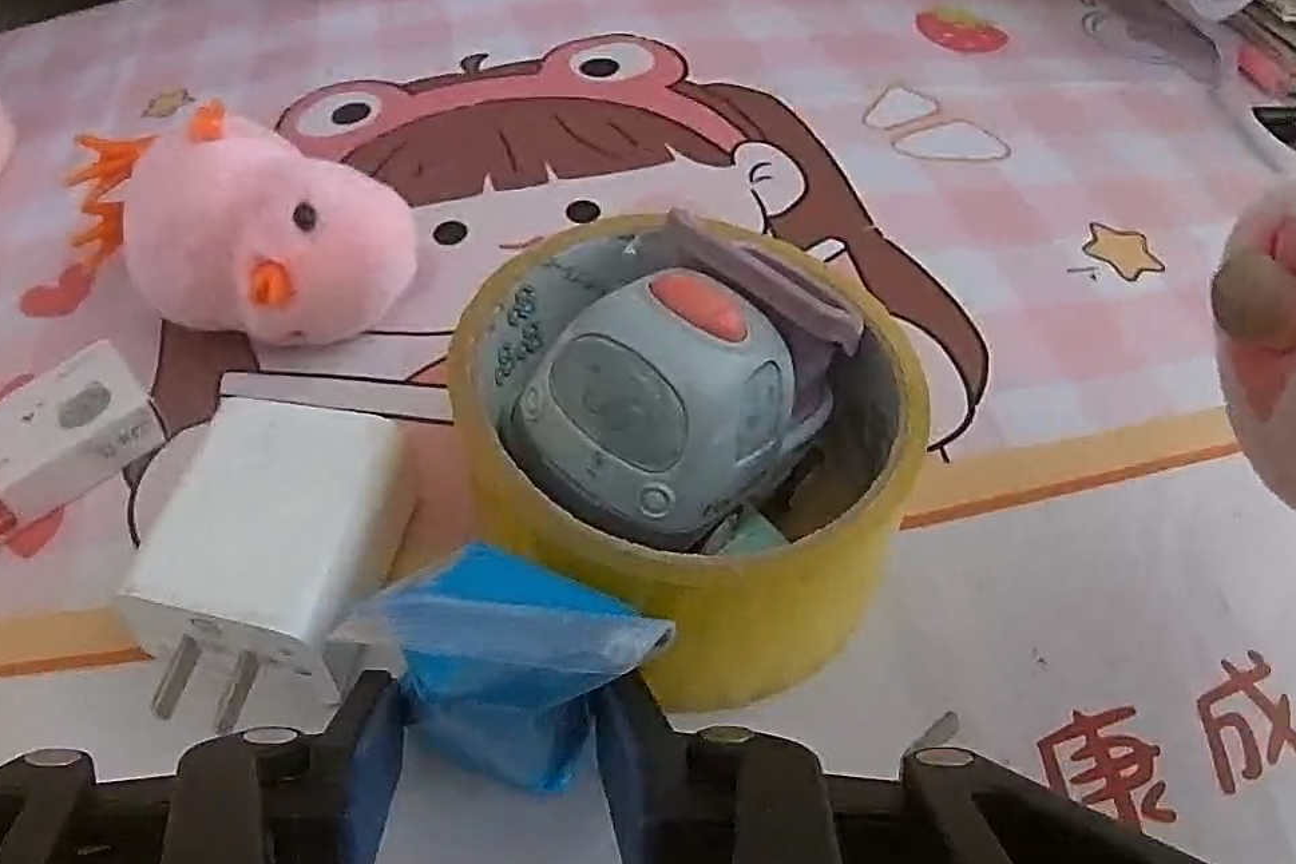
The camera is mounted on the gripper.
Swinging the camera right or left: which one points it more at the white plug adapter?
[A] right
[B] left
[B]
If detections are sorted by top-left-origin y in descending order, which comes first, the crumpled blue plastic packet at (506, 666) or the yellow tape roll?
[A] the yellow tape roll
[B] the crumpled blue plastic packet
[B]
If the camera had to face the small white-red box at (44, 446) squarely, which way would it rotate, left or right?
[A] left
[B] right
[A]
If a curtain were drawn across the photo starting from the left edge, would the white plug adapter be hidden before the centre is?
[A] yes
[B] no
[A]
